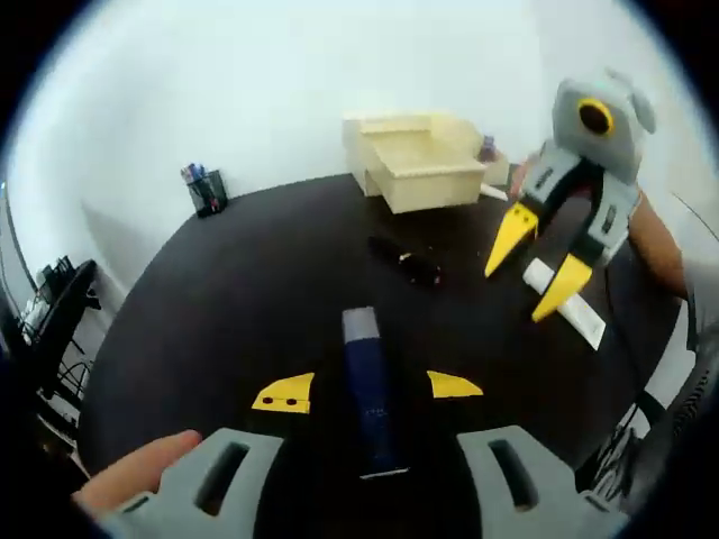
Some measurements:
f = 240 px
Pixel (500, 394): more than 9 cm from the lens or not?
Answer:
yes
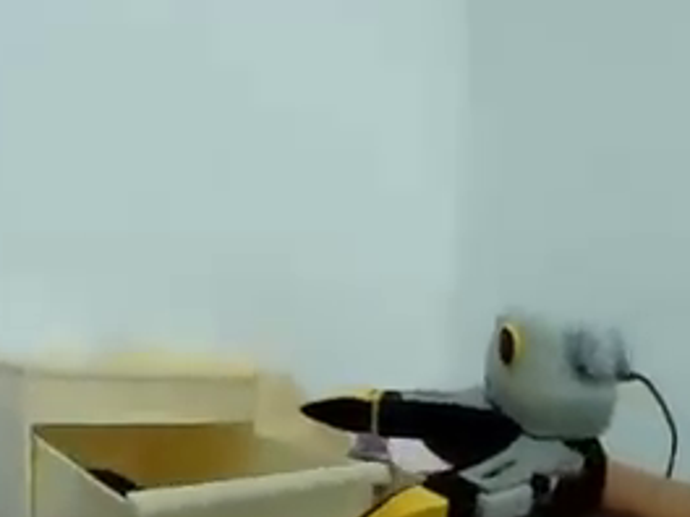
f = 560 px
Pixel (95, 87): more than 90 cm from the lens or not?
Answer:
no
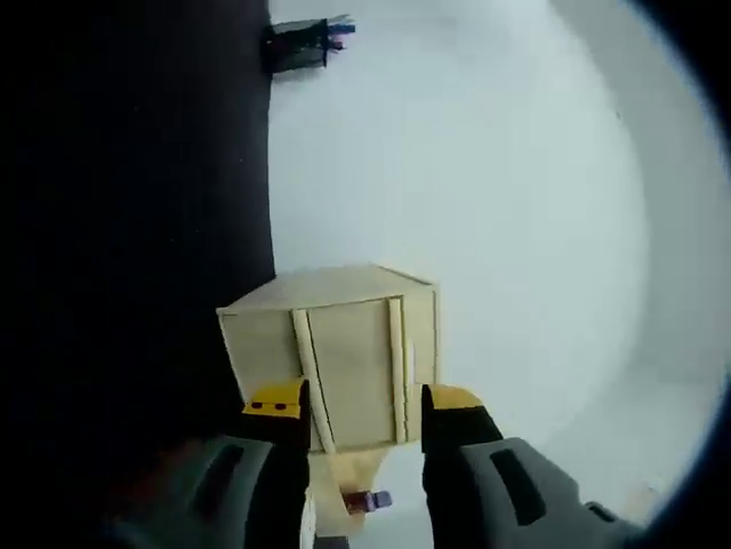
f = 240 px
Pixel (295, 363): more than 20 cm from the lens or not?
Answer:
no
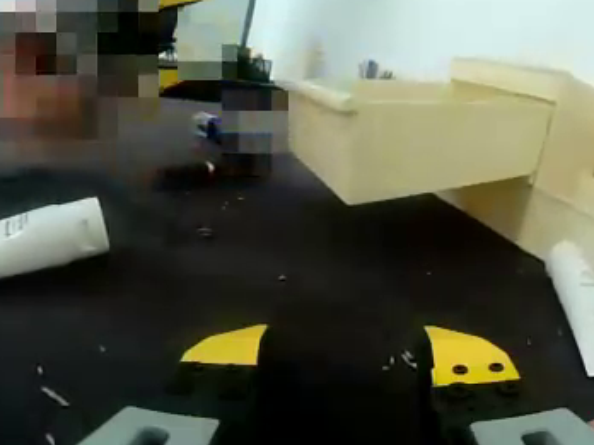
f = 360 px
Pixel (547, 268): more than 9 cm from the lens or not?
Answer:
yes
